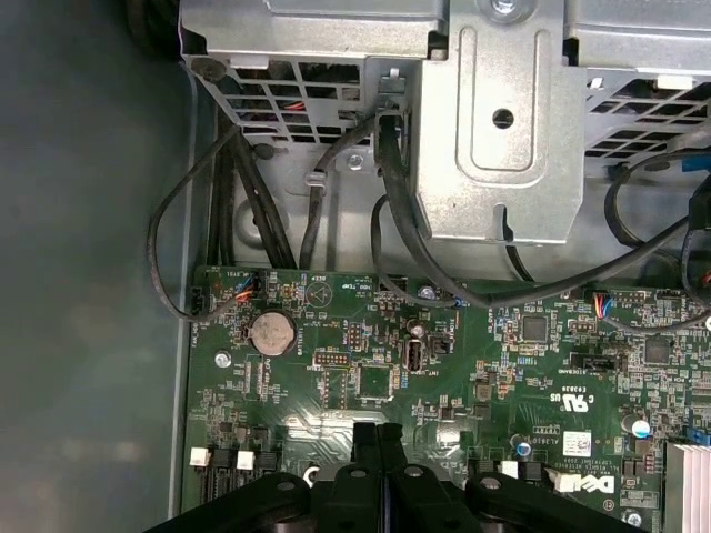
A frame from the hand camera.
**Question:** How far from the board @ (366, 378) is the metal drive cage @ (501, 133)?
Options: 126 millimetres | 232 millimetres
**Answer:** 126 millimetres

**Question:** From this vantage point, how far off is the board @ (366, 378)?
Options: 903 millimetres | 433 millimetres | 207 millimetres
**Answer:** 207 millimetres

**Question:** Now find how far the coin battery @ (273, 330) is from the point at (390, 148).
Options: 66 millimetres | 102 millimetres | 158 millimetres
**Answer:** 102 millimetres

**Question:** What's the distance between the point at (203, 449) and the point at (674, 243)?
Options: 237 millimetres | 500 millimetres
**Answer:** 237 millimetres

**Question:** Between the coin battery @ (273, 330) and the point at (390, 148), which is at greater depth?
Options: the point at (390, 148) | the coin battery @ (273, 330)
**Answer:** the coin battery @ (273, 330)

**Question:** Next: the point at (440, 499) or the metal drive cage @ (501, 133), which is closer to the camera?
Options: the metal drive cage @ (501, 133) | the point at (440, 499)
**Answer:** the point at (440, 499)

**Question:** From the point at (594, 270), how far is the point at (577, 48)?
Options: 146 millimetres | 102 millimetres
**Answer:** 102 millimetres

